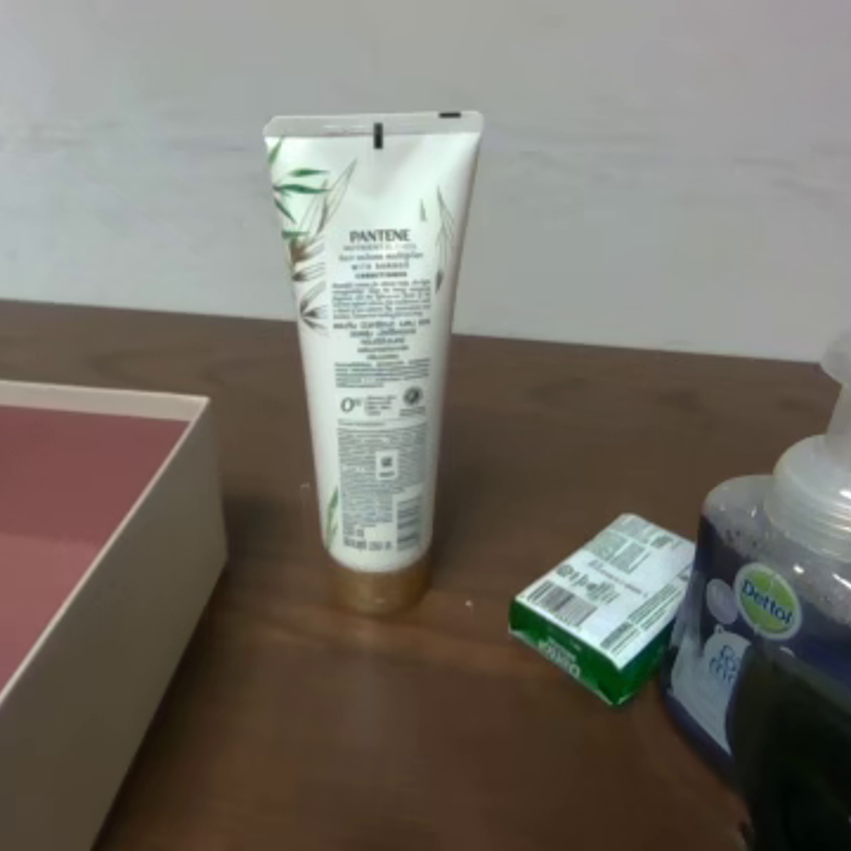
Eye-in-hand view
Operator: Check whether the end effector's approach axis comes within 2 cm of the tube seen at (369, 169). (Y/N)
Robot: N
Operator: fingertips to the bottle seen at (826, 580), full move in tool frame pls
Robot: 13.5 cm to the right, 6.0 cm down, 10.7 cm forward
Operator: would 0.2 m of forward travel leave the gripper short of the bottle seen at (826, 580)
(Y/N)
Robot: N
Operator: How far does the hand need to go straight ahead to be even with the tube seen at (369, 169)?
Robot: 20.8 cm
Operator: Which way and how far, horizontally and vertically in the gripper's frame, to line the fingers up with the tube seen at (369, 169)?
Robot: 0.6 cm to the right, 4.0 cm up
